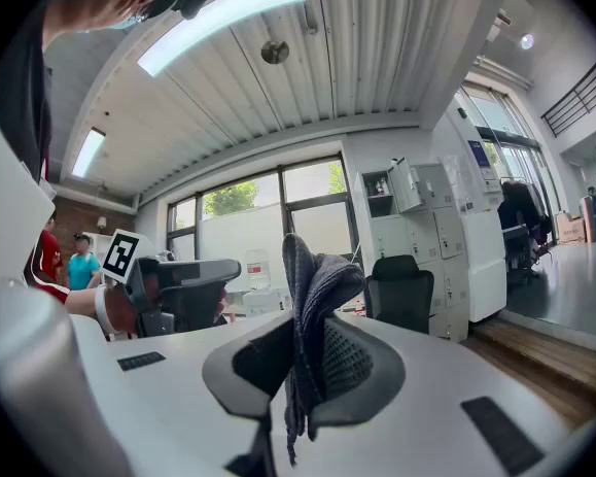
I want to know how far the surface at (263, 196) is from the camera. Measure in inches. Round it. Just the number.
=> 96
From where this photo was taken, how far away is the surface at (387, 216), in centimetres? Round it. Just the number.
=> 125
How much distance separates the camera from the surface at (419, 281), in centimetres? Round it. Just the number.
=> 93
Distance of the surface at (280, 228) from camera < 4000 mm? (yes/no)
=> yes
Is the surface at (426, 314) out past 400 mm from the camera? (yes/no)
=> yes
